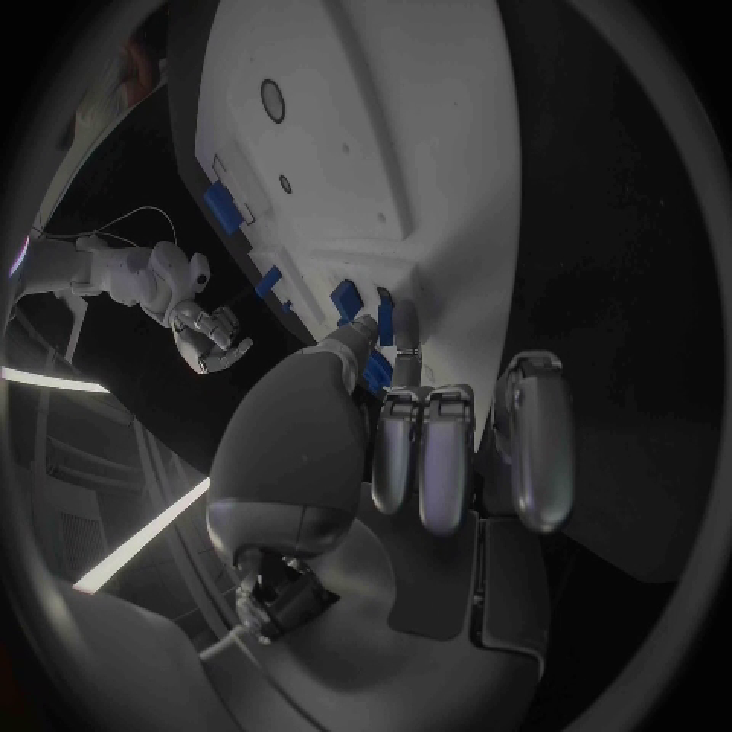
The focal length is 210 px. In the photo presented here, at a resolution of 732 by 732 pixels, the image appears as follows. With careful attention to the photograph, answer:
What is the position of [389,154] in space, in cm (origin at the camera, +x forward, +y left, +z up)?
(6.8, -0.9, 7.0)

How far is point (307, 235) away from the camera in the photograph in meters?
0.15

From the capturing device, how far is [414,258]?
0.11 m

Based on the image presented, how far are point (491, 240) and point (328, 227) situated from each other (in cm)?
10.0

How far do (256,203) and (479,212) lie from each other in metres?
0.19

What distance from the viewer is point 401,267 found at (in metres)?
0.11

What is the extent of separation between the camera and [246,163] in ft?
0.44

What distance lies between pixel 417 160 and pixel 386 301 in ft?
0.25

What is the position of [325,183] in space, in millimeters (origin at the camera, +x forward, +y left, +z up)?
(95, 24, 81)

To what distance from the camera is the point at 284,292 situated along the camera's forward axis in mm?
298

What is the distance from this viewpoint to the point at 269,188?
14.7cm

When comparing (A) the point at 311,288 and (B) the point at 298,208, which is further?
(A) the point at 311,288

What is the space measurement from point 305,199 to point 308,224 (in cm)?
2.0

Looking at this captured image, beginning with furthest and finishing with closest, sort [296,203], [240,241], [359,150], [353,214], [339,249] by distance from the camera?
[240,241], [339,249], [296,203], [353,214], [359,150]

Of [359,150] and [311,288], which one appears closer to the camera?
[359,150]

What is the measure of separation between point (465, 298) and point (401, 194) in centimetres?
5.3

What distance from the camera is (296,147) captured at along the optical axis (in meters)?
0.09

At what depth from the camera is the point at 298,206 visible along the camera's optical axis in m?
0.13

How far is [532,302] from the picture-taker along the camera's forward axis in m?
0.07

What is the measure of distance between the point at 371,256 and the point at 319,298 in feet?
0.47

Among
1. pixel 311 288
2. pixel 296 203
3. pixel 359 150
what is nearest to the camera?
pixel 359 150

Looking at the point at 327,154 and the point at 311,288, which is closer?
the point at 327,154

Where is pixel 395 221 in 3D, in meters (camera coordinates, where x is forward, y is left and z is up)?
(0.086, -0.012, 0.054)
